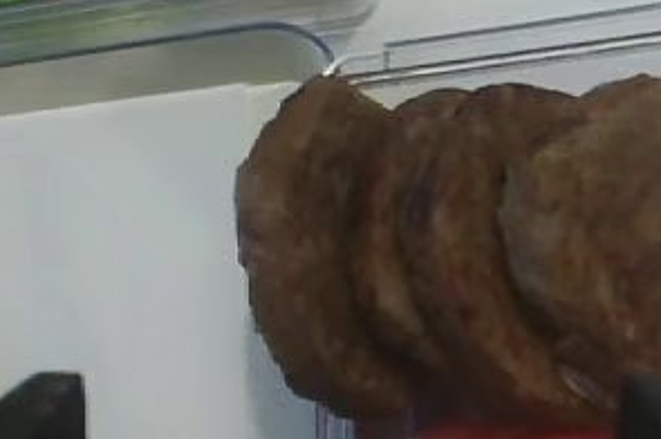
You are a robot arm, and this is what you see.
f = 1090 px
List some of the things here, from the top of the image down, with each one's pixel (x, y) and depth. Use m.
- brown meat patty: [296, 184]; 0.278 m
- brown meat patty: [453, 249]; 0.272 m
- brown meat patty: [382, 290]; 0.277 m

